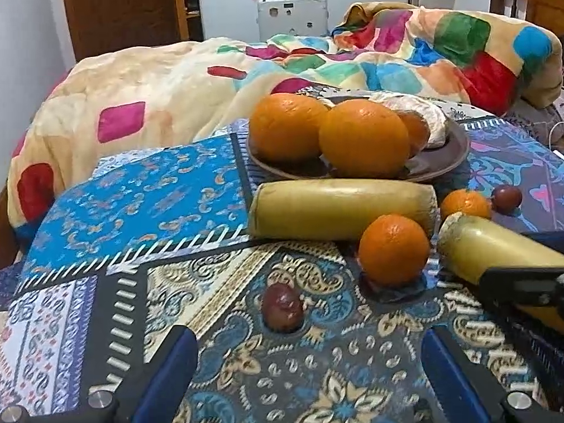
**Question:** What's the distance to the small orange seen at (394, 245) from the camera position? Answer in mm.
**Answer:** Close to 165mm.

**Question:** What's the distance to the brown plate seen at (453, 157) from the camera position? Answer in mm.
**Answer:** Close to 254mm.

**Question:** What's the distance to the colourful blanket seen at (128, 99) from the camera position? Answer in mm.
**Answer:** Close to 533mm.

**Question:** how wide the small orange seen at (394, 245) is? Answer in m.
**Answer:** Something like 0.035m.

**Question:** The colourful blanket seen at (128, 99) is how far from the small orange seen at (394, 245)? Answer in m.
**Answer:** approx 0.590m

